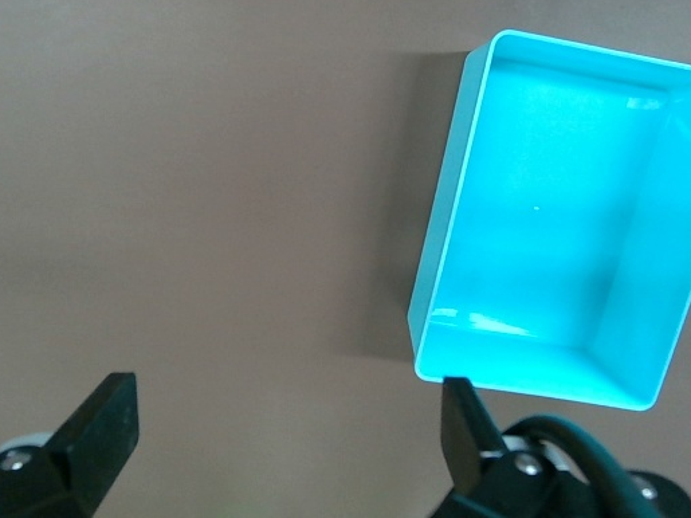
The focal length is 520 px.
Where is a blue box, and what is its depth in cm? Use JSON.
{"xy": [591, 159], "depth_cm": 54.6}
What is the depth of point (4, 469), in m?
0.102
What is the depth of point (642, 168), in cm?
54.9
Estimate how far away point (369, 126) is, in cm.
53.5
